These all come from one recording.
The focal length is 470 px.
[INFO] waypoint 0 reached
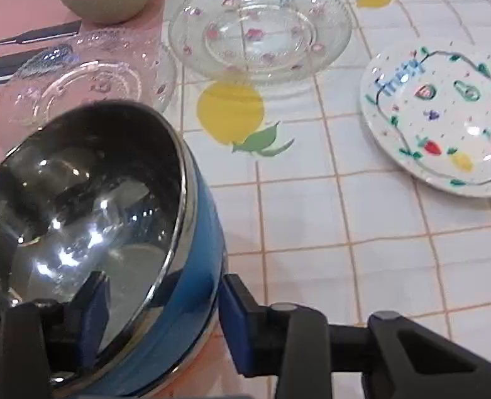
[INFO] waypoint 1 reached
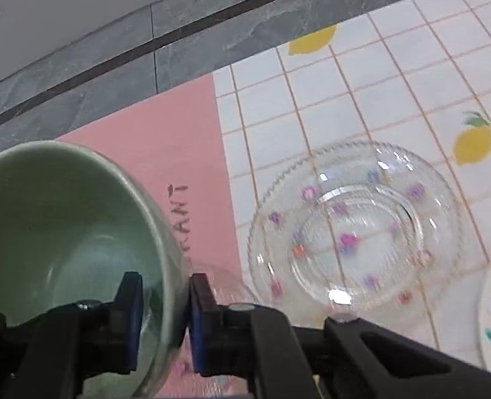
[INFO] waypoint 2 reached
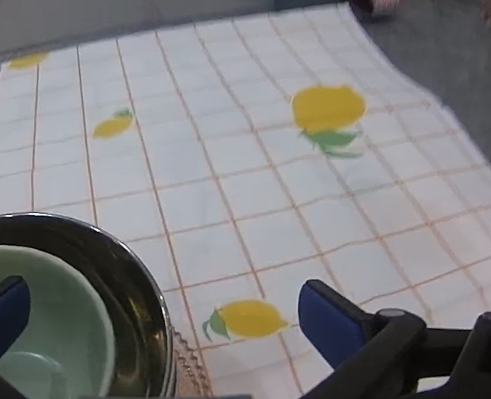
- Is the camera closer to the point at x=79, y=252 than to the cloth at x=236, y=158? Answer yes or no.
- yes
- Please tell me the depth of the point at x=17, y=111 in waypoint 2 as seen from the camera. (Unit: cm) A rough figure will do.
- Approximately 45 cm.
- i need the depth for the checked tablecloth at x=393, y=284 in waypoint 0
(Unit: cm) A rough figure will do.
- Estimated at 25 cm.
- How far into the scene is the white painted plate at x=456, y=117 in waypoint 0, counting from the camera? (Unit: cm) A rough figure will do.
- Somewhere near 31 cm.
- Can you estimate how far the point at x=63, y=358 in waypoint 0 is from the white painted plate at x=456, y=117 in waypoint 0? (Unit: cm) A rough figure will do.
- About 31 cm apart.
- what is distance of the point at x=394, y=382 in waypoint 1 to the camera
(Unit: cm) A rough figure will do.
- About 7 cm from the camera.
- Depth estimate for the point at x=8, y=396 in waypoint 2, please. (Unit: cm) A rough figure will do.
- 6 cm, roughly.
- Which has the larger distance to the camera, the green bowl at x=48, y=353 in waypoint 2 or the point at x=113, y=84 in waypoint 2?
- That would be the point at x=113, y=84 in waypoint 2.
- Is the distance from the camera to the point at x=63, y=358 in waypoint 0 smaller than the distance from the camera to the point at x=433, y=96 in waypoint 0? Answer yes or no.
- yes
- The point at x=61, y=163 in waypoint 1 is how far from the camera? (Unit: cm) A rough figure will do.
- The depth is 14 cm.
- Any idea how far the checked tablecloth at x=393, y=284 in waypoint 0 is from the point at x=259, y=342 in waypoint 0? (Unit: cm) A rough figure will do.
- Just about 18 cm.
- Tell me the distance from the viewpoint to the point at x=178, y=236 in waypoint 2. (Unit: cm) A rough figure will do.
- Somewhere near 35 cm.
